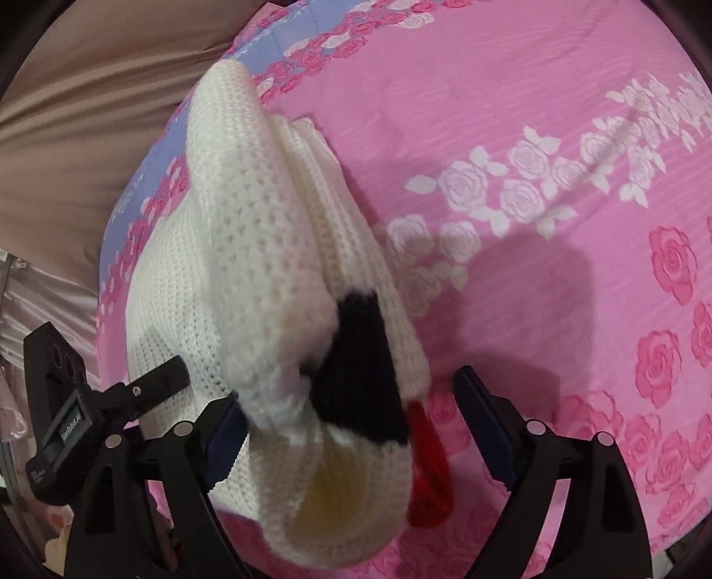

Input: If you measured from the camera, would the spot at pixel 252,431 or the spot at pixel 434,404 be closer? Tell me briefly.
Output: The spot at pixel 252,431 sits closer.
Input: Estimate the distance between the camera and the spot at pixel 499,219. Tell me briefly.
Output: Around 11.7 cm.
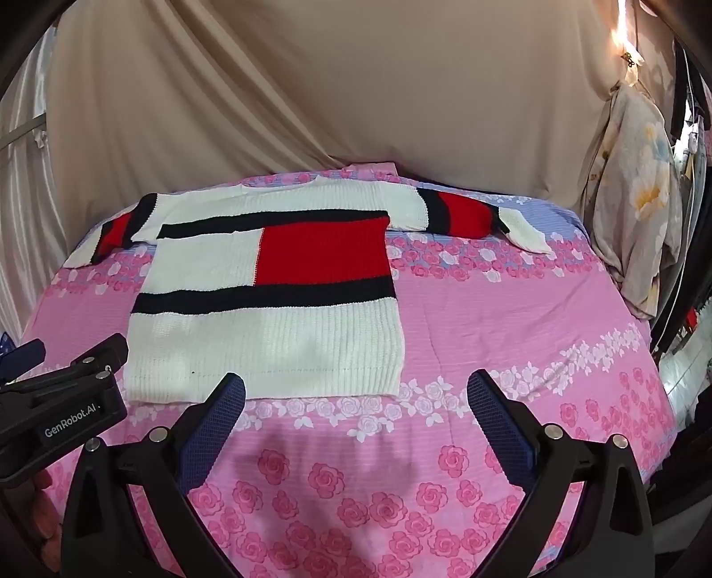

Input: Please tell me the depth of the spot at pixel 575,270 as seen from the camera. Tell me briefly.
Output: Looks like 49.4 cm.
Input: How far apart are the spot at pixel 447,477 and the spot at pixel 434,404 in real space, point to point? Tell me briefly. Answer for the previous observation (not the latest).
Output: The distance is about 4.2 cm.
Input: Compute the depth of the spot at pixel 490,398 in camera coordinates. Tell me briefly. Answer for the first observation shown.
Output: Approximately 8.5 cm.
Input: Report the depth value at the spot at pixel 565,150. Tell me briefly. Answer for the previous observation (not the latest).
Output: About 10.4 cm from the camera.
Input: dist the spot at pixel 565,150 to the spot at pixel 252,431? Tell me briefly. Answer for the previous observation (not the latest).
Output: Around 20.6 cm, point to point.
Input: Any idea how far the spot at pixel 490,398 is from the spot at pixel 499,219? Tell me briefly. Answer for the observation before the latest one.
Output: 8.2 cm or so.
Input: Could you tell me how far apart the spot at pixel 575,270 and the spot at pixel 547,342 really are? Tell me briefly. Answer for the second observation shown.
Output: roughly 27.4 cm
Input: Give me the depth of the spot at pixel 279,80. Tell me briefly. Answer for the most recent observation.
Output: I'd estimate 43.7 cm.
